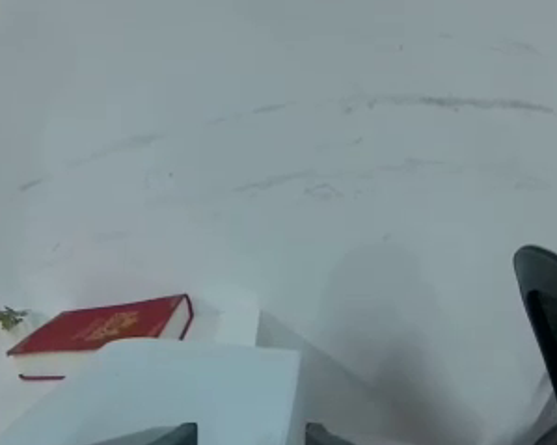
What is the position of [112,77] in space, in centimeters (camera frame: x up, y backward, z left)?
(25.2, -41.1, 26.4)

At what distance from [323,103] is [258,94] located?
97 millimetres

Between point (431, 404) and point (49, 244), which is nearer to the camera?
point (49, 244)

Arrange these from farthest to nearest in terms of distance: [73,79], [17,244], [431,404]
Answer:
[431,404] > [17,244] > [73,79]

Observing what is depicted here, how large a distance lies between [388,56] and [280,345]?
51.5 cm

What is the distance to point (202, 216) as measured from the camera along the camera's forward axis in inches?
17.61

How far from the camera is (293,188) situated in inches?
17.41

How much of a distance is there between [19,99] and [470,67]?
0.791 m

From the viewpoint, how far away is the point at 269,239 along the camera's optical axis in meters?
0.453

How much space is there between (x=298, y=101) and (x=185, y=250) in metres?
0.296

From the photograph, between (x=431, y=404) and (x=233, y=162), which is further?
(x=431, y=404)

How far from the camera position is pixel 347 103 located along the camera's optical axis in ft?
1.391

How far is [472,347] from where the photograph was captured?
48.2 cm

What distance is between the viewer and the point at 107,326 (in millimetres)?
363

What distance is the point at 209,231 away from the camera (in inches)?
17.74

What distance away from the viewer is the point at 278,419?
163 mm

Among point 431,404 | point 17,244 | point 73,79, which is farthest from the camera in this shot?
point 431,404

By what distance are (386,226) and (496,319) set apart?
32.1cm

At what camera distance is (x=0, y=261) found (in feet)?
1.484

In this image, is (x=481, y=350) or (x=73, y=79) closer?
(x=73, y=79)

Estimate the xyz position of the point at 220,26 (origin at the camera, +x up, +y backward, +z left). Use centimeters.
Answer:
(30.6, -40.4, 8.2)

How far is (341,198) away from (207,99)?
255 mm

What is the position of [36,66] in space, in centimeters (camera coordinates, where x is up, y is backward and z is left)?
(31.6, -39.9, 43.0)
